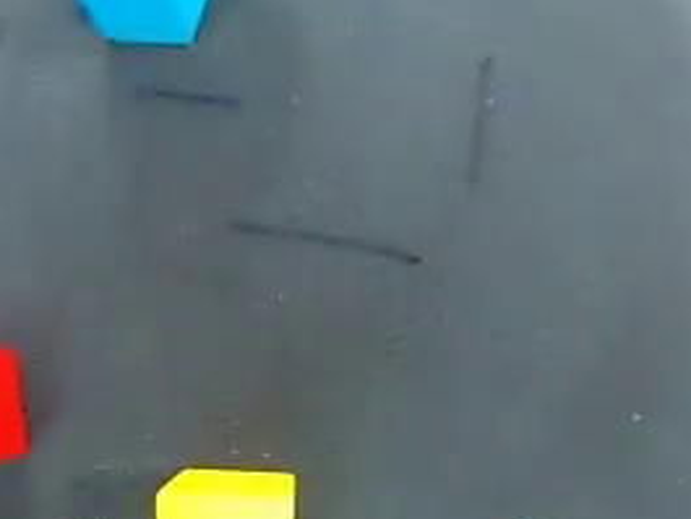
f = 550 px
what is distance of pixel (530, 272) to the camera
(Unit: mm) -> 150 millimeters
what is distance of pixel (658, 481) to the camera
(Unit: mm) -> 141 millimeters
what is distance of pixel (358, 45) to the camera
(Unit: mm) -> 160 millimeters
